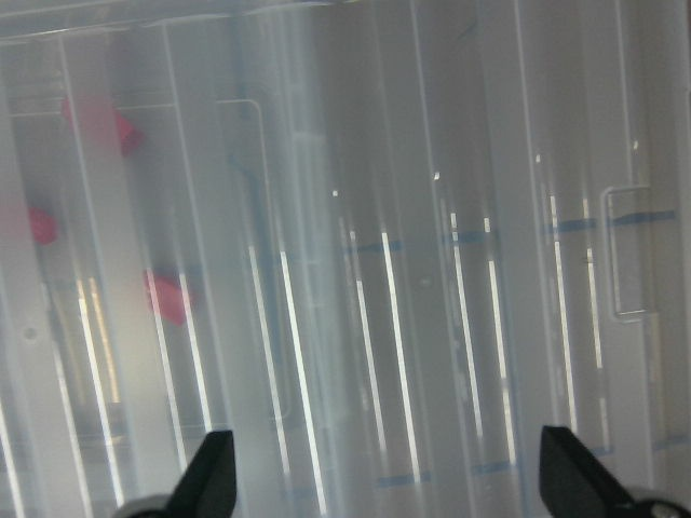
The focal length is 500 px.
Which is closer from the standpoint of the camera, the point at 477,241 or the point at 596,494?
the point at 596,494

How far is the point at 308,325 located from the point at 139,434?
127 millimetres

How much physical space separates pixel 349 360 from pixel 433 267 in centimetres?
8.1

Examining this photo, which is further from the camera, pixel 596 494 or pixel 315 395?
pixel 315 395

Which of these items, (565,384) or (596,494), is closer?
(596,494)

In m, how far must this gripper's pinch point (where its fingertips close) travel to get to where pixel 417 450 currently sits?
0.184

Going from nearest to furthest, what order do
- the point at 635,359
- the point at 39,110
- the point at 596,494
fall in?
the point at 596,494 → the point at 39,110 → the point at 635,359

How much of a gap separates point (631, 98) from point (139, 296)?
1.082 feet

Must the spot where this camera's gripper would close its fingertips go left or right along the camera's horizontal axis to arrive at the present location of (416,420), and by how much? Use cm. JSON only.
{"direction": "right", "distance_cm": 3.1}

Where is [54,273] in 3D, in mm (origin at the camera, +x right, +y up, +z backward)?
(-182, -11, -304)

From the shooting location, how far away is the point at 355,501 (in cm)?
32.9

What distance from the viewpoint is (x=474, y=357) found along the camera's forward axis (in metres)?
0.323

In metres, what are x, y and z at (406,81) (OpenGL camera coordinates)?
(0.033, 0.106, -0.304)

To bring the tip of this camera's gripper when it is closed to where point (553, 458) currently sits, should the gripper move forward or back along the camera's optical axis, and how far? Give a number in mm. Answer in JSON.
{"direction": "back", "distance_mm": 23}

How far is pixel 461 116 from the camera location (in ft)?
1.010

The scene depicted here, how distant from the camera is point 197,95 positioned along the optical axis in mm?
300

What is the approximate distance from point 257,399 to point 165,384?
58 mm

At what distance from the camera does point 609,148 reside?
314 millimetres

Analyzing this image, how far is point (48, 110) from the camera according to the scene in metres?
0.296

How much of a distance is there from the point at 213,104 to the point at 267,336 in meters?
0.146

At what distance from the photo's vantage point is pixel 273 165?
307 mm

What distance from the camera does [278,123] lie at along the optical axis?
0.304 metres

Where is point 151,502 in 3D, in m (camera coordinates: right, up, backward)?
(-0.129, -0.159, -0.320)

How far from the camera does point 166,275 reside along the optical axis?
30.8 centimetres

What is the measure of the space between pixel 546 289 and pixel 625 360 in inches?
2.86

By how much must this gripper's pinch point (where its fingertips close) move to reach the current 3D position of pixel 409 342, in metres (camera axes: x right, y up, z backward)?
(0.026, 0.004, -0.161)

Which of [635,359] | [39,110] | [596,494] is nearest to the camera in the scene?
[596,494]
